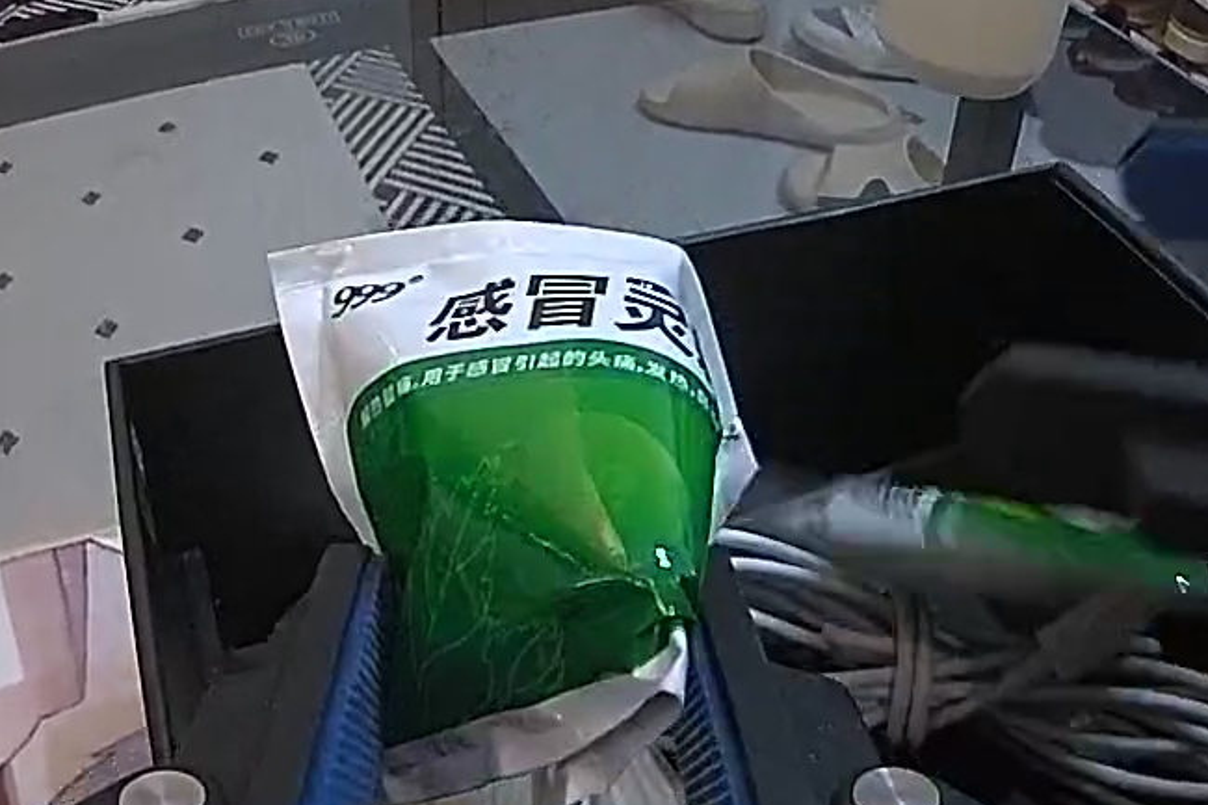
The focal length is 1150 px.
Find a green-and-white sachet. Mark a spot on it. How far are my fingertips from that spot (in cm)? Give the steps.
Where the fingertips would meet: at (525, 606), depth ~ 13.1 cm
Green-and-white sachet: at (543, 460), depth ~ 10.8 cm
Forward = object depth - fingertip depth = 10.8 - 13.1 = -2.3 cm
Right of the fingertips ~ 0.2 cm
Down from the fingertips ~ -2.0 cm
Total distance = sqrt(forward**2 + right**2 + down**2) = sqrt((-2.3)**2 + 0.2**2 + (-2.0)**2) = 3.1 cm
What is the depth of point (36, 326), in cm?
28.9
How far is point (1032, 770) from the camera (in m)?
0.156
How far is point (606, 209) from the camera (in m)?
0.330
